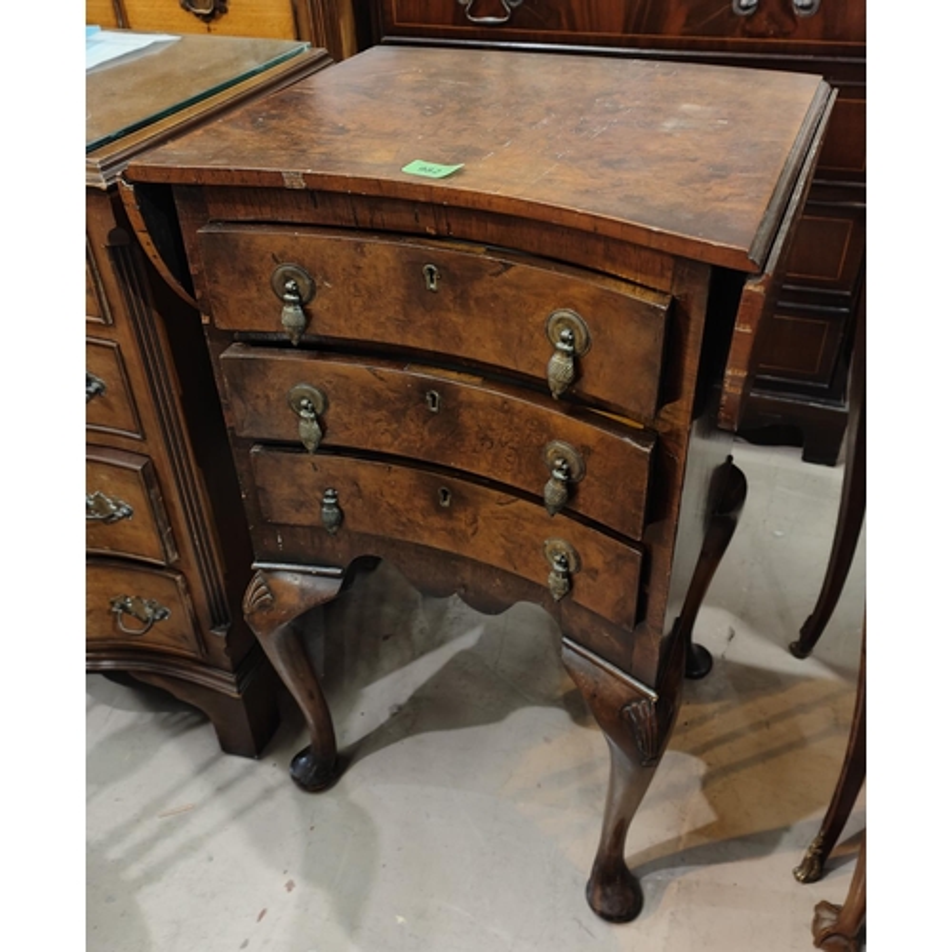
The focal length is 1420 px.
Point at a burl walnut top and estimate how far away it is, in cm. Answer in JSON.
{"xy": [534, 143], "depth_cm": 111.5}
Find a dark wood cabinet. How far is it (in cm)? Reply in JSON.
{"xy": [494, 351], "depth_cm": 110.0}
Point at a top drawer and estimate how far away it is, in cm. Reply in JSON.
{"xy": [444, 305], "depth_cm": 109.8}
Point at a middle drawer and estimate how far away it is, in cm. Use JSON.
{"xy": [446, 425], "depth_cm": 116.0}
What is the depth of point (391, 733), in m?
1.61
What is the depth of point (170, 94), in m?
1.32
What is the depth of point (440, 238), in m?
1.09
